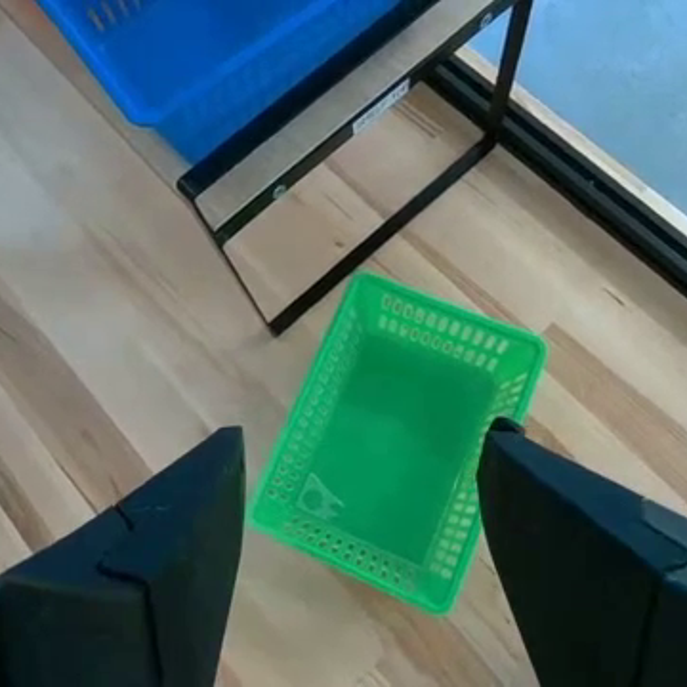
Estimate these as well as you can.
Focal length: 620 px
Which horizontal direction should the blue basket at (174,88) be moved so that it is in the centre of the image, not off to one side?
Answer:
right
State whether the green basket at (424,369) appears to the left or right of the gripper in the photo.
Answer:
right
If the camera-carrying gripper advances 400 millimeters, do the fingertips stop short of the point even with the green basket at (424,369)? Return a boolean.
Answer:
false
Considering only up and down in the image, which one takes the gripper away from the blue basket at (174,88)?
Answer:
down
